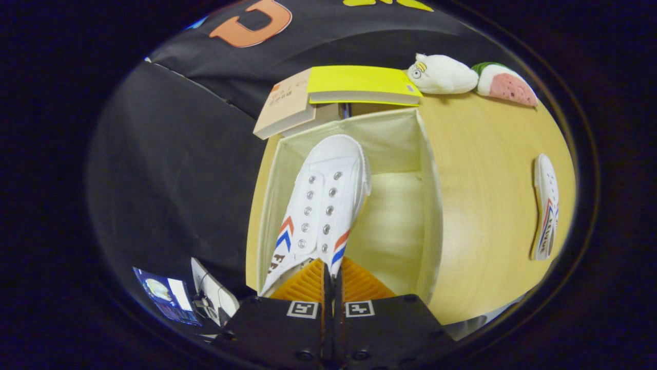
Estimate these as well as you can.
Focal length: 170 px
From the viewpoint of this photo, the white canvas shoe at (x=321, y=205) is 14cm away.
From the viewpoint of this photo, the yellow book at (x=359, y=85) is 29cm away.
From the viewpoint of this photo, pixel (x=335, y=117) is 32cm away.
